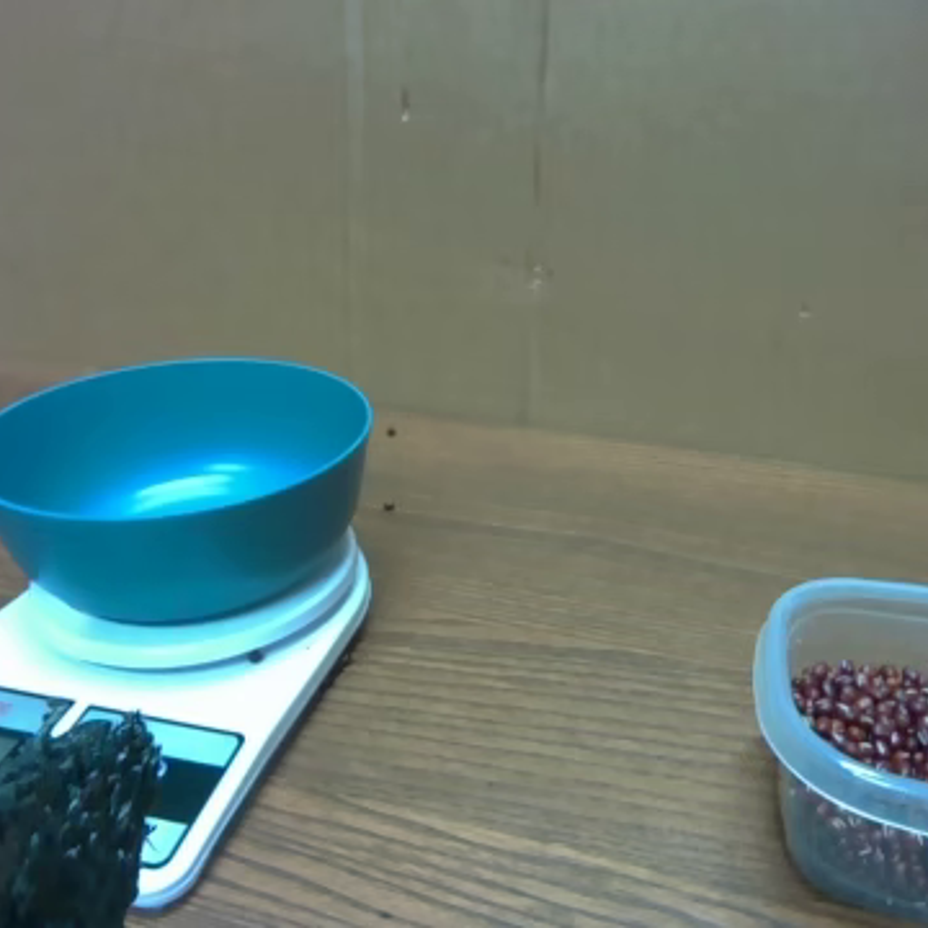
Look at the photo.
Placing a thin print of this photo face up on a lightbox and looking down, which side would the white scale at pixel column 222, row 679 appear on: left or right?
left
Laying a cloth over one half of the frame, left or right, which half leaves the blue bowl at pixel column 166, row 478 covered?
left
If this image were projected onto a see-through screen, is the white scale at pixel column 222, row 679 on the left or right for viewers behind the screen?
right
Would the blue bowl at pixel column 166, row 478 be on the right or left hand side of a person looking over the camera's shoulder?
left
